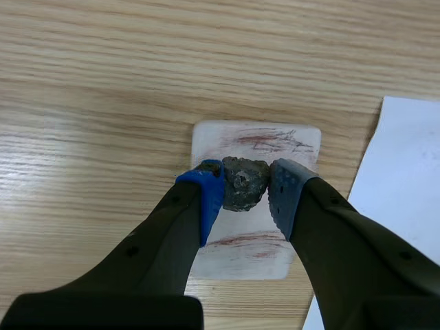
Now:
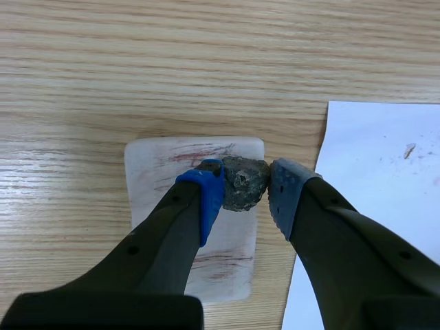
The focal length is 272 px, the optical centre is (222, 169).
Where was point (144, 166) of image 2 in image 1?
[210, 145]
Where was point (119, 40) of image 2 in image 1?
[200, 27]
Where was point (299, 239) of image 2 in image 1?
on the gripper
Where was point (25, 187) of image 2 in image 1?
[93, 159]
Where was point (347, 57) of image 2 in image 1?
[407, 55]
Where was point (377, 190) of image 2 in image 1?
[417, 185]
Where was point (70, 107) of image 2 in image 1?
[145, 86]
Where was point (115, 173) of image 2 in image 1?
[178, 151]
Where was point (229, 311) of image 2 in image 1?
[261, 291]
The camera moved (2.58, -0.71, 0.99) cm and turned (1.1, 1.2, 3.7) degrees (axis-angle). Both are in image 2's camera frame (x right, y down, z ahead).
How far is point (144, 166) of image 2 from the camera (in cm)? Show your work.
Match in image 1: (210, 145)
Lens distortion: small
Corrected for the turn = (210, 145) rotated by (-1.1, -1.2, -3.7) degrees = (203, 151)
Parallax in x = 203 - 144 = 59 px
Pixels from centre = 203 - 222 = -19 px
Depth = (focal length × move right - pixels from centre × move ahead) / parallax = (272 × 2.58 - (-19) × 0.99) / 59 = (701.76 - (-18.81)) / 59 = 720.57 / 59 = 12.2 cm
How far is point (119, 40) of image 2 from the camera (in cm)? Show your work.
Match in image 1: (200, 27)
Lens distortion: small
Corrected for the turn = (200, 27) rotated by (-1.1, -1.2, -3.7) degrees = (186, 35)
Parallax in x = 186 - 119 = 67 px
Pixels from centre = 186 - 222 = -36 px
Depth = (focal length × move right - pixels from centre × move ahead) / parallax = (272 × 2.58 - (-36) × 0.99) / 67 = (701.76 - (-35.64)) / 67 = 737.4 / 67 = 11.0 cm
